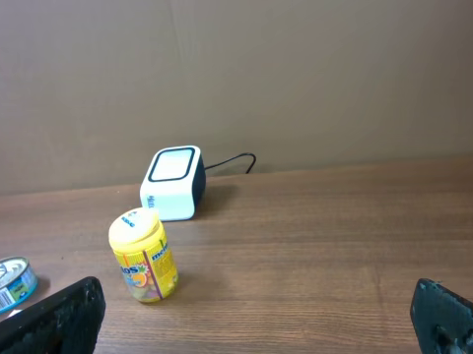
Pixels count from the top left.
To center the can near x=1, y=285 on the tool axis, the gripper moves 0.306 m left and 0.203 m down.
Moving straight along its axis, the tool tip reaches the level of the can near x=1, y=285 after 0.214 m.
